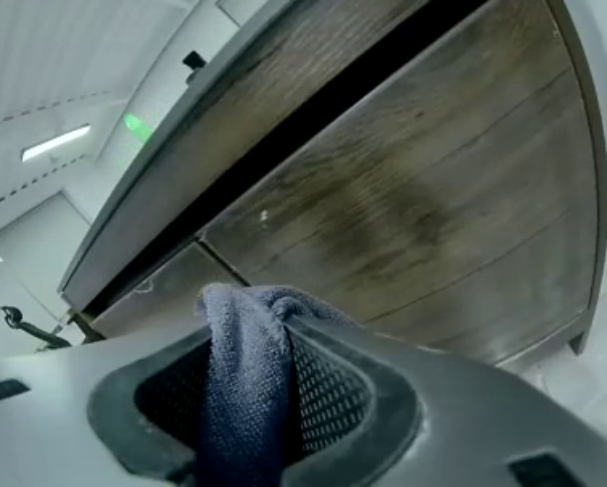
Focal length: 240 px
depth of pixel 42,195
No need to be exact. 108 inches
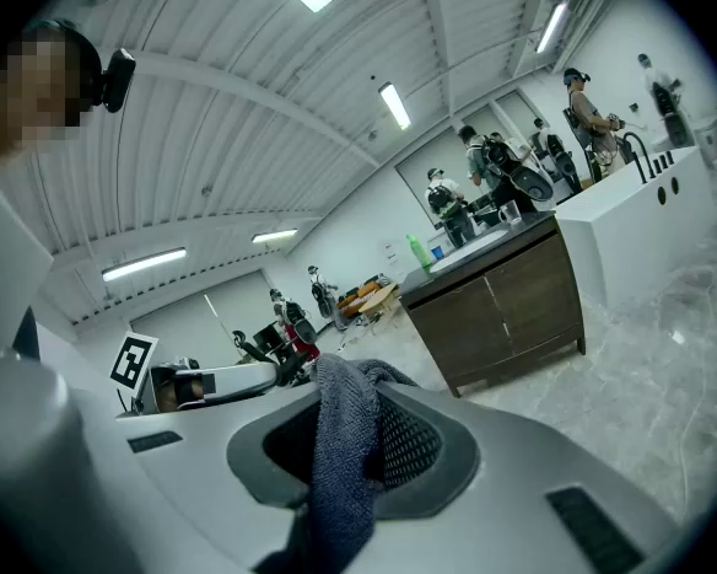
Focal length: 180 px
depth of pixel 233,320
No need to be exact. 152 inches
